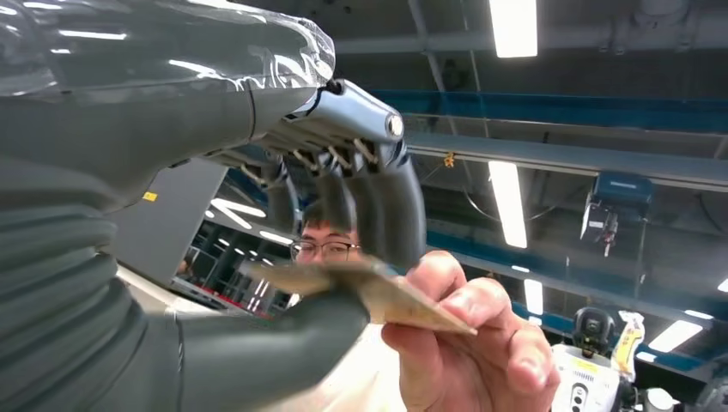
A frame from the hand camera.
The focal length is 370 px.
### Report the depth value at the spot at pixel (637, 336). Report lengths in cm.
177 cm

### Need depth of the spot at pixel (635, 335) from the camera. Report lengths in cm.
177 cm

### How far does the spot at pixel (637, 336) sit from the spot at pixel (635, 335)? Report lengths in cm.
1 cm

